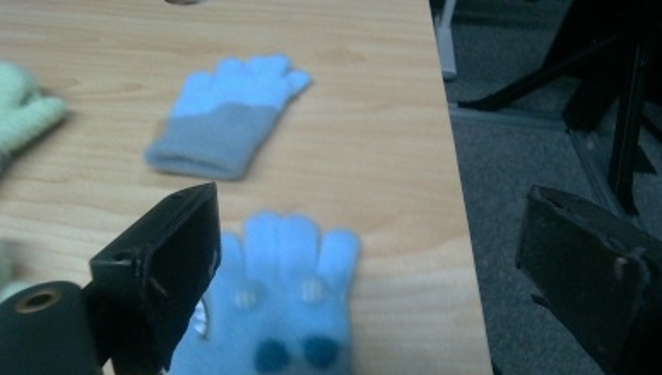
The spot at <443, 136> or the spot at <197, 24>: which one is nearer the camera? Tell me briefly.
The spot at <443, 136>, by the look of it.
Checking: how far is the spot at <649, 209> from my camera right now? Answer in a sentence.
Its depth is about 99.9 centimetres.
Based on this photo, what's the distance between the spot at <649, 209> and the spot at <467, 350>? Tell me briefly.
About 116.5 centimetres apart.
